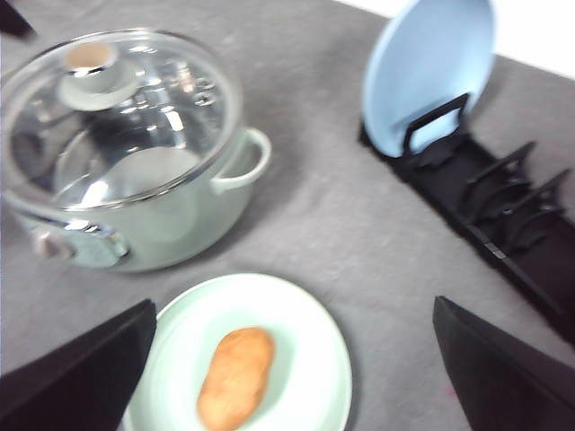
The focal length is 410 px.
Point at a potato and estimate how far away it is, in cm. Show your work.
Pixel: (236, 379)
Edge pixels: (209, 370), (264, 389)
Size in pixels = √((264 − 209)² + (389 − 370)²) = 58 px
Actual size ≈ 4.9 cm
Depth = focal length × actual size / size in pixels = 410 × 4.9 / 58 = 34.6 cm
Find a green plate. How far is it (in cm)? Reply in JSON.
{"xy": [308, 394], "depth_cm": 37.7}
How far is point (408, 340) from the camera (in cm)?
41.2
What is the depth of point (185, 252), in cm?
41.9
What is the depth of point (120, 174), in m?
0.490
